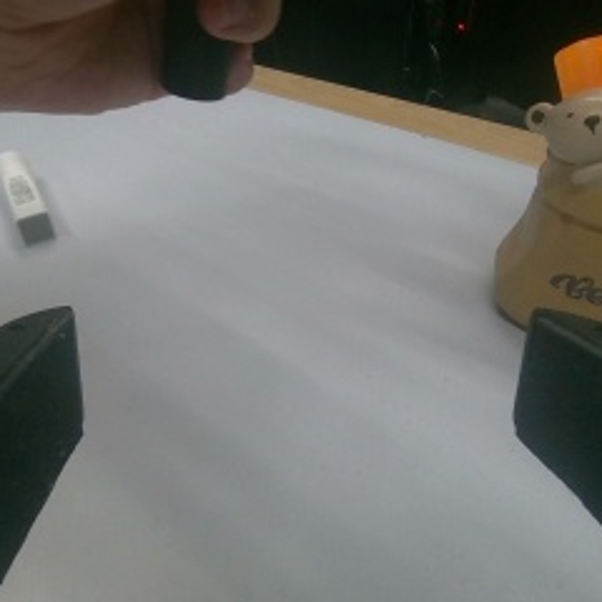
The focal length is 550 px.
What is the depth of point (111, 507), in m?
0.190
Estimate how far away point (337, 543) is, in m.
0.175
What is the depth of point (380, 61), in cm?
147.0
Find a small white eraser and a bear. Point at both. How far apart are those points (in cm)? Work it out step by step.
Small white eraser: pixel (26, 201), depth ≈ 32.3 cm
Bear: pixel (590, 126), depth ≈ 18.1 cm
Difference across the image ≈ 24.4 cm
Depth difference = 32.3 − 18.1 = 14.2 cm
Total distance = √(difference across the image² + depth difference²) = √(24.4² + 14.2²) = 28.2 cm
